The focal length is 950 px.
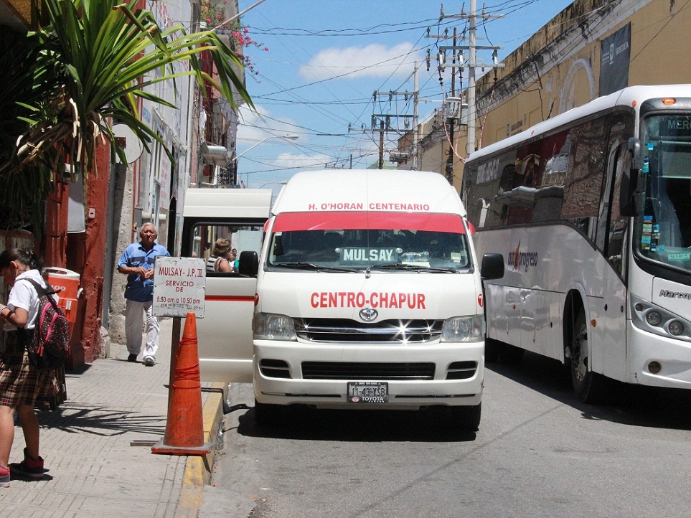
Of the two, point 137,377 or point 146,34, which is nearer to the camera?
point 146,34

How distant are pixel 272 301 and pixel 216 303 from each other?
1.28 m

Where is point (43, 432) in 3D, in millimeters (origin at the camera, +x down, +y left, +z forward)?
(1404, 2437, 7669)

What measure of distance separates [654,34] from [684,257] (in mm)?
12586

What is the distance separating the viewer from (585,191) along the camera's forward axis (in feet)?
36.3

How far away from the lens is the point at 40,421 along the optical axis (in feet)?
26.7

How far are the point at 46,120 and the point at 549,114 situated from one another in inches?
915

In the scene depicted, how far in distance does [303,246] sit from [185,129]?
18.5m

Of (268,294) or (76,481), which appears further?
(268,294)

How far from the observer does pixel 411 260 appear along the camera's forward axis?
8.85 metres

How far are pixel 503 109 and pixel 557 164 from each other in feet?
73.0

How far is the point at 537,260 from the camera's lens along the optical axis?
12.7 metres

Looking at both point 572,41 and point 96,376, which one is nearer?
point 96,376

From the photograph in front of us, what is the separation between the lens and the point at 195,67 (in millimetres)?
7107

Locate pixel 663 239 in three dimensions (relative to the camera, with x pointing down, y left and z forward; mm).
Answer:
(-185, -3094, 9311)

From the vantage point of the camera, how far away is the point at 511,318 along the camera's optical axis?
13961 millimetres

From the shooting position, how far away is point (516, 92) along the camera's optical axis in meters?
32.4

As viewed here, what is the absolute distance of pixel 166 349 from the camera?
15.3m

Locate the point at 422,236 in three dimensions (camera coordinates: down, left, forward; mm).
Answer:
(-214, -727, 9039)

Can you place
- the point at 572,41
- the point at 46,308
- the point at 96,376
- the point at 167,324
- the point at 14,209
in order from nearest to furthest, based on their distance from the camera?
1. the point at 46,308
2. the point at 14,209
3. the point at 96,376
4. the point at 167,324
5. the point at 572,41

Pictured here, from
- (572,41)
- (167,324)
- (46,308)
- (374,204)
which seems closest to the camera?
(46,308)

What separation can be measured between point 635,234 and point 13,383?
606 centimetres

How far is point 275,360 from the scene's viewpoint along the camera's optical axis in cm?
821
